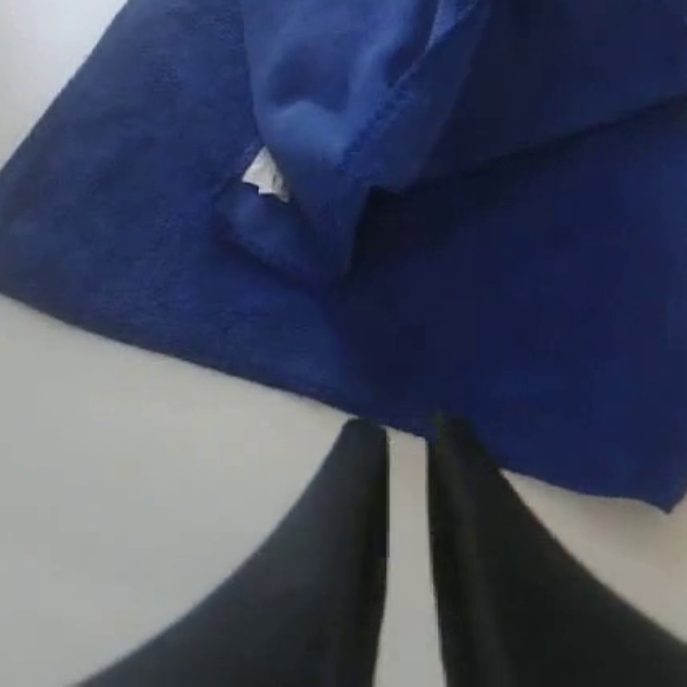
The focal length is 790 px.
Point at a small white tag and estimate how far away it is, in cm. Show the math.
Location: (264, 175)
Edge pixels: (251, 162), (287, 189)
Apparent span = √((287 - 251)² + (189 - 162)²) = 45 px
Physical span ≈ 1.9 cm
Distance from the camera = focal length · physical span / apparent span = 790 · 1.9 / 45 = 33.4 cm
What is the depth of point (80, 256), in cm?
29.4
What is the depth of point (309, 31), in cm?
35.1
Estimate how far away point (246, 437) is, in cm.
27.9
